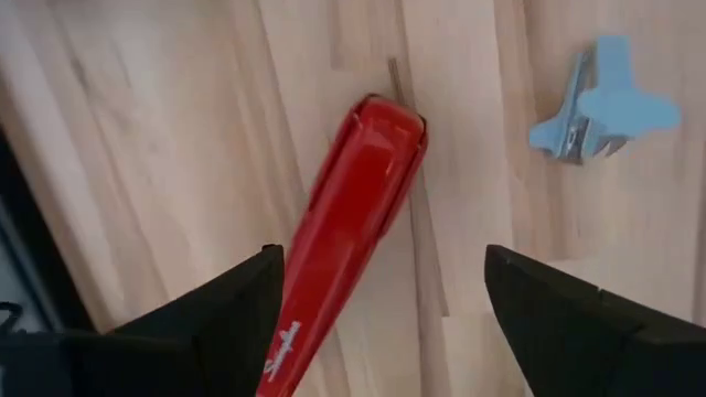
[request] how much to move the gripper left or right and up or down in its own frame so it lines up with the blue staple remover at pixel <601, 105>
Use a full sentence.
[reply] The alignment correction needed for the blue staple remover at pixel <601, 105> in gripper coordinates is 111 mm right and 41 mm up.
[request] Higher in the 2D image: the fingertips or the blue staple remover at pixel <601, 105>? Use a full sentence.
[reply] The blue staple remover at pixel <601, 105> is higher in the 2D image.
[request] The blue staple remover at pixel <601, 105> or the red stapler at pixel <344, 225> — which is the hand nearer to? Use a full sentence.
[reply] Of the red stapler at pixel <344, 225> and the blue staple remover at pixel <601, 105>, the fingertips are closer to the red stapler.
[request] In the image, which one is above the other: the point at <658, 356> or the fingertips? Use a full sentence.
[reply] The fingertips appear above the point at <658, 356> in the image.
